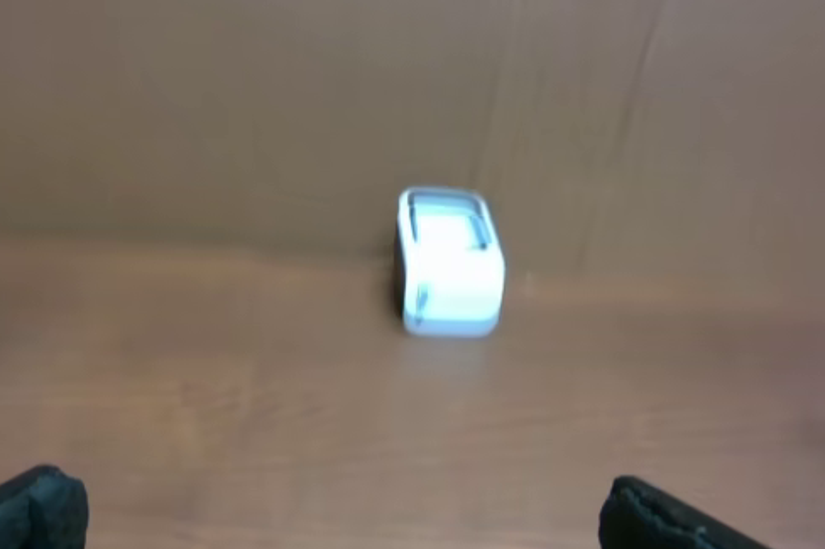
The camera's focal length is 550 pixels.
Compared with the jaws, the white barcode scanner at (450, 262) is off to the right.
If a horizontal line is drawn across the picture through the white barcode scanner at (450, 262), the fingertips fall below it.
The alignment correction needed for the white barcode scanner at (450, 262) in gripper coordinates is 9.8 cm to the right and 10.6 cm down.
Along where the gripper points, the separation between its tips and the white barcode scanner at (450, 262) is 38.0 cm.
